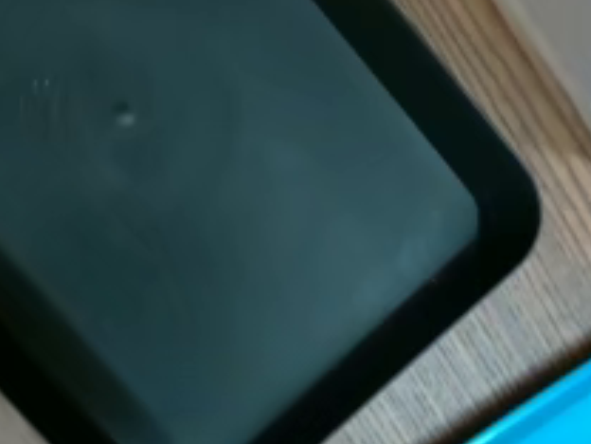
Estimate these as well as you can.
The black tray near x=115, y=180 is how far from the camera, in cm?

35.1 cm

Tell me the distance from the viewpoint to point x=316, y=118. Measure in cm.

36.0 cm

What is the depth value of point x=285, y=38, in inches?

14.2 in

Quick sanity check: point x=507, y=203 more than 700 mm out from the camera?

no

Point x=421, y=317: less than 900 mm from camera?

yes

